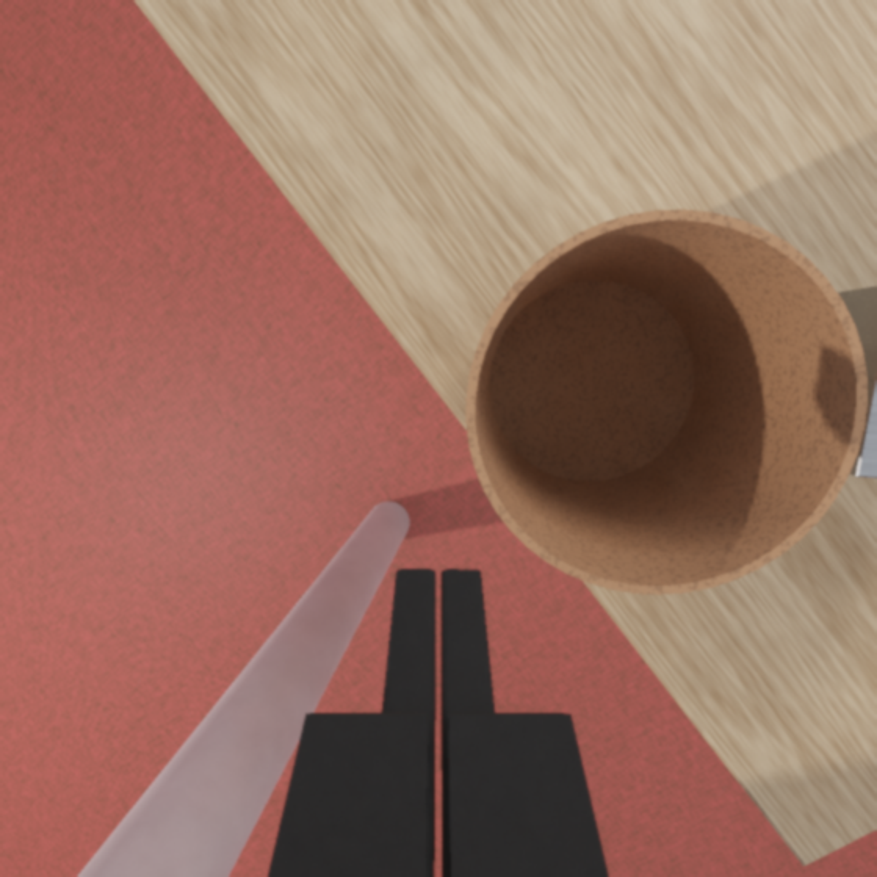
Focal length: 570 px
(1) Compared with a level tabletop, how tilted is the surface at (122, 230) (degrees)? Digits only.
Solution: 0
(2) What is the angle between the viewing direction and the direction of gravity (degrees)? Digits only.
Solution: 11
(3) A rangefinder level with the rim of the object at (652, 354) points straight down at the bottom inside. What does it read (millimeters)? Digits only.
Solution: 130
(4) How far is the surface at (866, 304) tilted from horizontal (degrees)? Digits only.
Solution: 90
